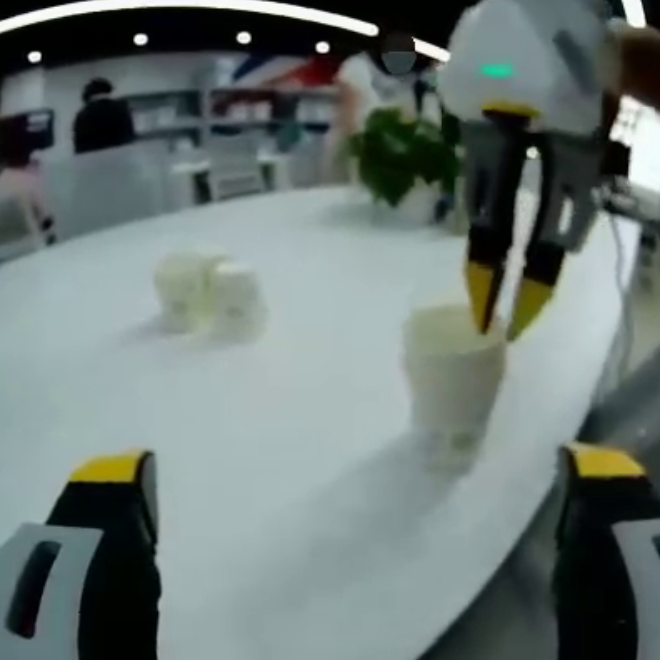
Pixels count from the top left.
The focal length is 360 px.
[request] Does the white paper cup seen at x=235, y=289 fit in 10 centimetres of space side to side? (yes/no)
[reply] Yes
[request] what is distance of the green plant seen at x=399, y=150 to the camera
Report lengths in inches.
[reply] 29.0 inches
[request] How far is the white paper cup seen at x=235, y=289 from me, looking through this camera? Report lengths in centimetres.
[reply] 38.2 centimetres
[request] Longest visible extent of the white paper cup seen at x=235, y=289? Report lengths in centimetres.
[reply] 8.8 centimetres
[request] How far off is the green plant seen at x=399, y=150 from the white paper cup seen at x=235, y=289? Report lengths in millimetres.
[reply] 537 millimetres
